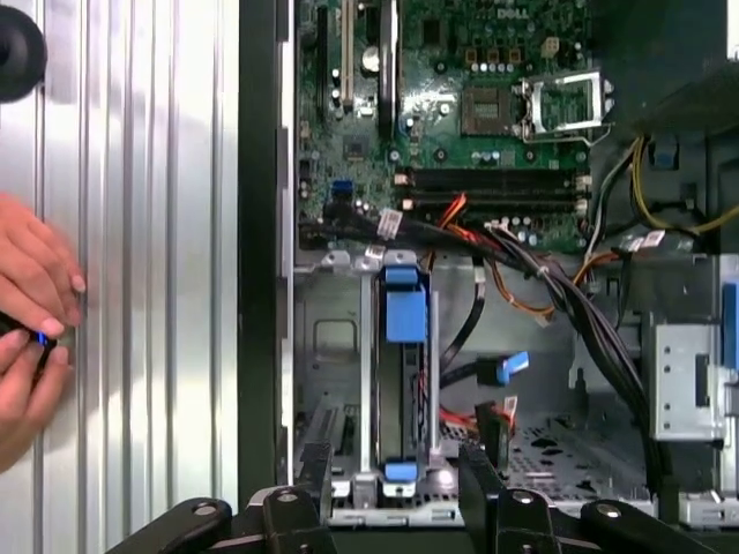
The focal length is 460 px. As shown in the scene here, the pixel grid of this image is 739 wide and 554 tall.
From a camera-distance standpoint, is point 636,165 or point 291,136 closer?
point 291,136

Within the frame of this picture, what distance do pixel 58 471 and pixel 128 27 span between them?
39.9cm

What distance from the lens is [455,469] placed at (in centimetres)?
27.8

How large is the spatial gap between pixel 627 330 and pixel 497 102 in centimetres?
21.8

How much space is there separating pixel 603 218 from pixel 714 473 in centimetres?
20.7

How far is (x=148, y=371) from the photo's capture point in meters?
0.400

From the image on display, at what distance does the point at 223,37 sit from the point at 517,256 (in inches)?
12.40

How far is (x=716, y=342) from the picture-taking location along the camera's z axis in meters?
0.239

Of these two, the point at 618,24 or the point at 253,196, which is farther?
the point at 618,24

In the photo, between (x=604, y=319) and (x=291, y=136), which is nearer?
(x=291, y=136)

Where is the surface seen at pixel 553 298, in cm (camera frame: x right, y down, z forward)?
(13.0, 1.2, 31.9)

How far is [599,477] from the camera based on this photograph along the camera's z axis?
0.938ft

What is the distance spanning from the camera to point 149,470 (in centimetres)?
40.1

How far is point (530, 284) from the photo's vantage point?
0.397 meters

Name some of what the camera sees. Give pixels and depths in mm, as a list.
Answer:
- blue plug (506, 369): 216 mm

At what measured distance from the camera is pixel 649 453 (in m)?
0.261

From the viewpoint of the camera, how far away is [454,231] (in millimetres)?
340

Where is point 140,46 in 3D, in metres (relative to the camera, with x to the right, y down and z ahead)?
(-0.201, -0.208, 0.401)
